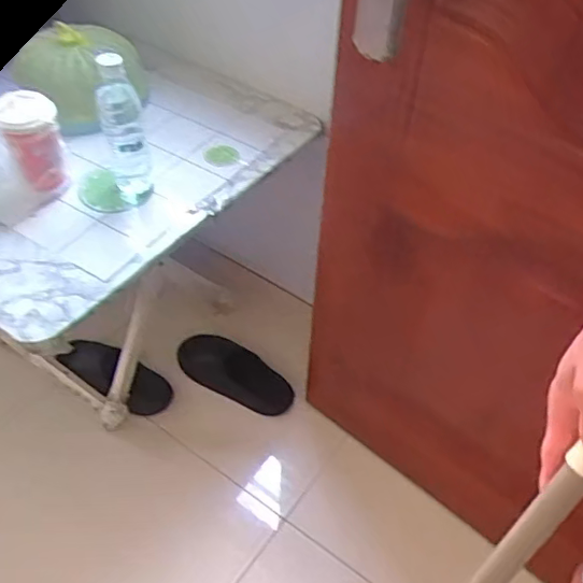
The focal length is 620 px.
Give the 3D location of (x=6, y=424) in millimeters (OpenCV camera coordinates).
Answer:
(-648, 302, 1412)

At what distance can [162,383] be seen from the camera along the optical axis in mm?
1380

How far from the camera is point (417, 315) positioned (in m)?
1.034

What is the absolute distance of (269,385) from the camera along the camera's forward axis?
4.542ft

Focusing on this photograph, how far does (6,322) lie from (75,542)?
1.747ft

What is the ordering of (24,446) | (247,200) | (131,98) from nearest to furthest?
1. (131,98)
2. (247,200)
3. (24,446)

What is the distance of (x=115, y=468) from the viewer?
4.197 feet

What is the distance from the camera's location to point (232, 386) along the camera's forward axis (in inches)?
54.23

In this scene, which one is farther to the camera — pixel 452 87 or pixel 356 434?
pixel 356 434

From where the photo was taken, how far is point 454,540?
1176 millimetres

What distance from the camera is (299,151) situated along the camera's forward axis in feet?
3.716

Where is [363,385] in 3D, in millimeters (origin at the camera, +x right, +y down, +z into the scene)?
(136, 179, 1181)

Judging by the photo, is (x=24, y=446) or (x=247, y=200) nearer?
(x=247, y=200)

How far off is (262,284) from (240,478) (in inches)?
18.30

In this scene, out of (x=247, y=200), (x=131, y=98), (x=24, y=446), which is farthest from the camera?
(x=24, y=446)

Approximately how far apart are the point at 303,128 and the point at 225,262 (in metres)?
0.435

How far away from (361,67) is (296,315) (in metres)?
0.824

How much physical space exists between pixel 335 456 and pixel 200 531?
304 mm

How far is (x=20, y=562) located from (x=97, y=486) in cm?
19.0

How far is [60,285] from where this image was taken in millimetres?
887

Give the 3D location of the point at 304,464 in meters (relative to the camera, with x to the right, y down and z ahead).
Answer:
(0.028, 0.354, 1.273)

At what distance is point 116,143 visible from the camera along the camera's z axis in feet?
3.172
